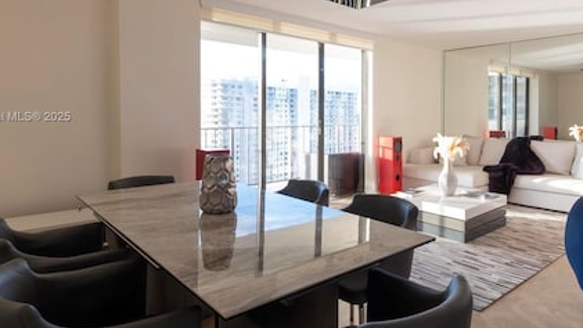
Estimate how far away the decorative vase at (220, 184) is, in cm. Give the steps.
Edge pixels: (218, 153), (218, 214)
Real size ~ 29.8 cm
Size in pixels = 214 - 153 = 61 px
Focal length ~ 390 px
Distance from the camera = focal length * real size / size in pixels = 390 * 29.8 / 61 = 190.5 cm
